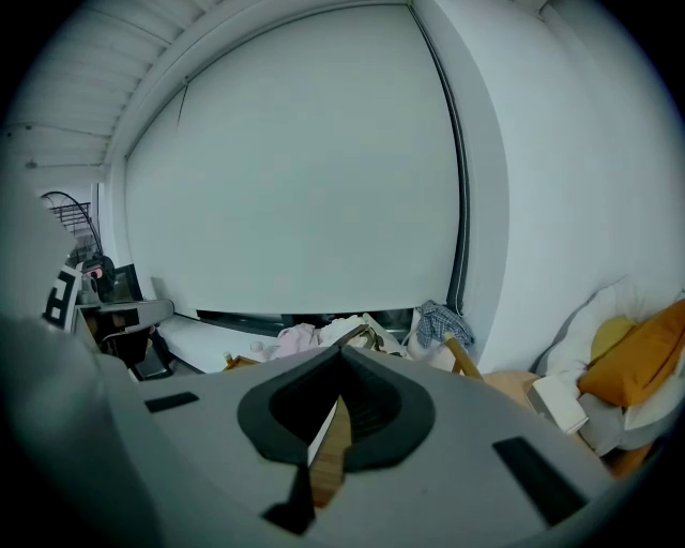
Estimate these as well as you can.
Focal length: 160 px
Distance from camera: which is greater, point (279, 275) or point (477, 315)?
point (279, 275)
Quick one: depth of point (294, 300)? Measure in metres.
0.809 m
Pick the farther one: point (442, 302) or point (253, 170).
point (442, 302)
What is the distance between the camera and point (489, 222)? Measure in metres.
0.446 m
I'd like the distance from the camera to point (348, 133). Measure in metres.
0.550 m
